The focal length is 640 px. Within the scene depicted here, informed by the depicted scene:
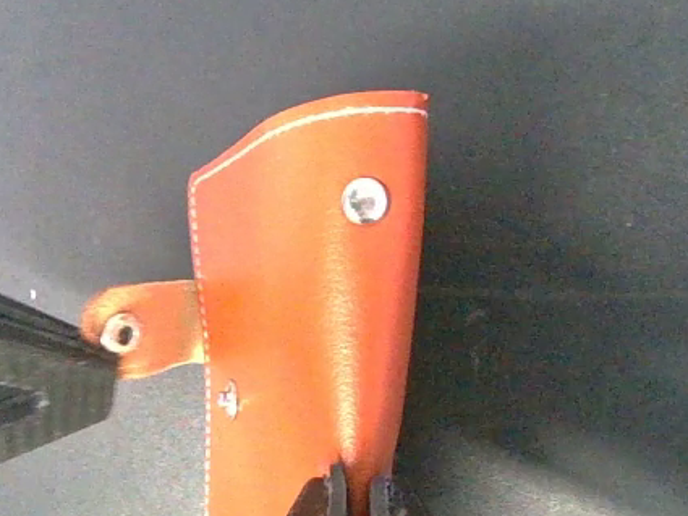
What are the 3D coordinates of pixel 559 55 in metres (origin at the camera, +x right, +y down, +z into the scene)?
(0.043, -0.040, 0.128)

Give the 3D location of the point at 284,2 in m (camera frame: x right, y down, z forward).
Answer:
(-0.015, -0.063, 0.160)

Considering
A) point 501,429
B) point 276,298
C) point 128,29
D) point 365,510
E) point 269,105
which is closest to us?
point 365,510

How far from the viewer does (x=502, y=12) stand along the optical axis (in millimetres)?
134

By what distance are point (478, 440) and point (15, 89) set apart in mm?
185

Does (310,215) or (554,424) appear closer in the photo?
(310,215)

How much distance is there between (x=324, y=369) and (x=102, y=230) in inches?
4.75

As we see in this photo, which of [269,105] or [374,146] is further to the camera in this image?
[269,105]

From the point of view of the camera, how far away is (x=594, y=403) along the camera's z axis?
0.12m

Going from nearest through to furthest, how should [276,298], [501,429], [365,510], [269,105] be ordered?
[365,510] → [276,298] → [501,429] → [269,105]

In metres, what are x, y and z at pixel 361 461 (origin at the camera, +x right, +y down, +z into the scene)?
(0.003, 0.029, 0.088)

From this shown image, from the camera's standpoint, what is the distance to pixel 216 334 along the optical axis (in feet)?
0.45

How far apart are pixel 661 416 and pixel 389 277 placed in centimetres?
6.4

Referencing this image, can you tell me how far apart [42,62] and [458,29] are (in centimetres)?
14.0

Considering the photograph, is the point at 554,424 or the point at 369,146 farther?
the point at 554,424

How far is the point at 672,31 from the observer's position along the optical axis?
0.12 metres

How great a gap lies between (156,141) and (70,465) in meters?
0.10

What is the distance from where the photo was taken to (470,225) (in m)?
0.14

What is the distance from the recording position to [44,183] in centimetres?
20.3

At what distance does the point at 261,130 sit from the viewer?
110mm

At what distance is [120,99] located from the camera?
0.19m

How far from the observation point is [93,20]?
194mm

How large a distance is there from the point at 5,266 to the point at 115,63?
0.08 metres
